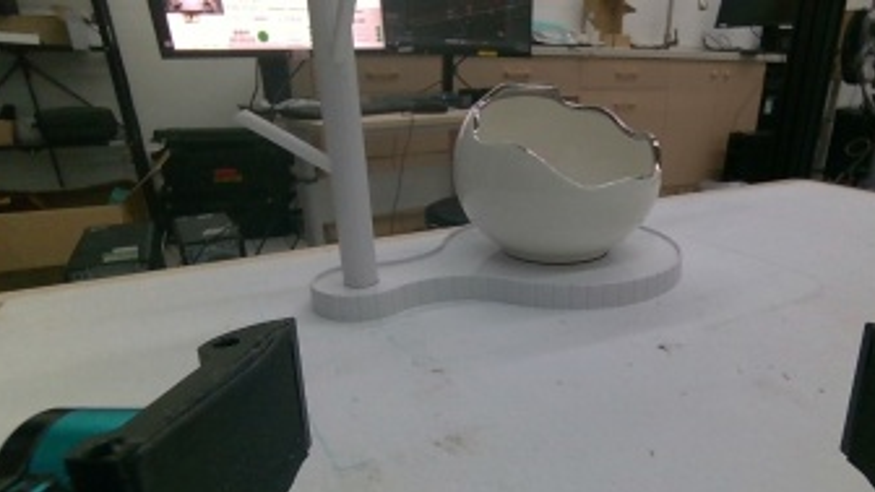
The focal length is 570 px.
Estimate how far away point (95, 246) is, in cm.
136.7
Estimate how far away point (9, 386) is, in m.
0.249
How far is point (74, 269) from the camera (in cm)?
124.1
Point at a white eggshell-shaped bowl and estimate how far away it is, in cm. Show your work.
Location: (540, 204)
Opposite edges: (458, 133), (640, 223)
Apparent span = √((640 - 458)² + (223 - 133)²) = 203 px
Physical span ≈ 12.6 cm
Distance = focal length × physical span / apparent span = 570 × 12.6 / 203 = 35.4 cm
